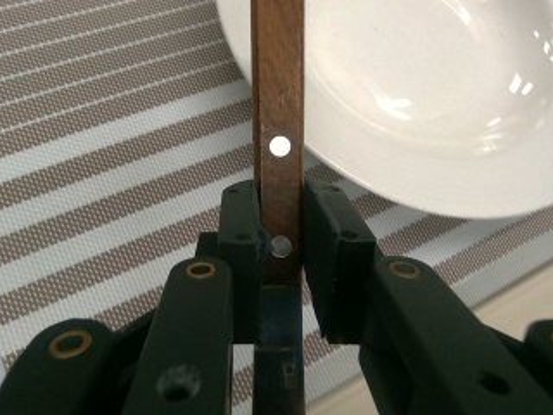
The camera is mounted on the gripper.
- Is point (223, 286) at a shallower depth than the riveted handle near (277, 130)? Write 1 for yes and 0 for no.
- 1
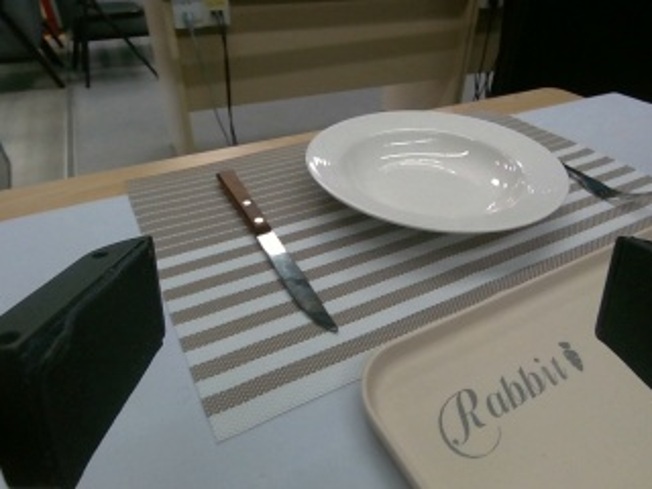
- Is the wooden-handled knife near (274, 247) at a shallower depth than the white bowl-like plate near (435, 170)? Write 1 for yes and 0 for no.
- 1
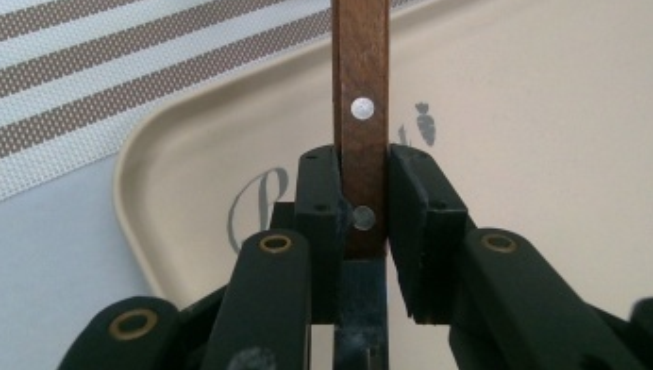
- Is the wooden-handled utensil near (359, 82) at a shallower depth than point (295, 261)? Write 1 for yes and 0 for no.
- 0
